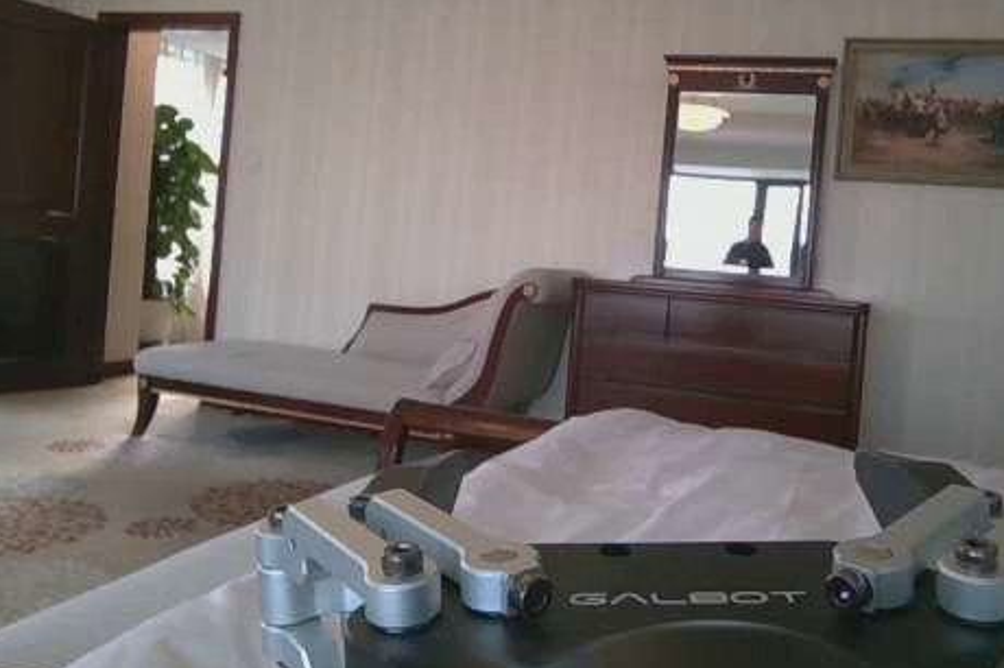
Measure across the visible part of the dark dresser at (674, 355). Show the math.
Real span ≈ 110.4 cm
Edge pixels: (573, 346), (862, 372)
Apparent span = sqrt((862 - 573)^2 + (372 - 346)^2) = 290 px
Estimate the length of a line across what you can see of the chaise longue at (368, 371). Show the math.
Real span ≈ 187.0 cm
Edge pixels: (135, 420), (563, 332)
Apparent span = sqrt((563 - 135)^2 + (420 - 332)^2) = 437 px
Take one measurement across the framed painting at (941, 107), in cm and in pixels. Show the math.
Real span ≈ 57.4 cm
Edge pixels: (938, 181), (945, 40)
Apparent span = sqrt((945 - 938)^2 + (181 - 40)^2) = 141 px
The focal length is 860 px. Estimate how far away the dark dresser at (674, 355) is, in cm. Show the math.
Depth = focal length * real span / apparent span = 860 * 110.4 / 290 = 327.4 cm
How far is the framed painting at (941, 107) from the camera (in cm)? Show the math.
Depth = focal length * real span / apparent span = 860 * 57.4 / 141 = 350.1 cm
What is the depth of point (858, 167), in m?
3.556
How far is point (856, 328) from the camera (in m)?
3.120
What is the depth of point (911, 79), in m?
3.502
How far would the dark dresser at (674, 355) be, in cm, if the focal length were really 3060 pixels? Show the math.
Depth = focal length * real span / apparent span = 3060 * 110.4 / 290 = 1164.9 cm
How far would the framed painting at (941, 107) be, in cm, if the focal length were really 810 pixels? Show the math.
Depth = focal length * real span / apparent span = 810 * 57.4 / 141 = 329.7 cm
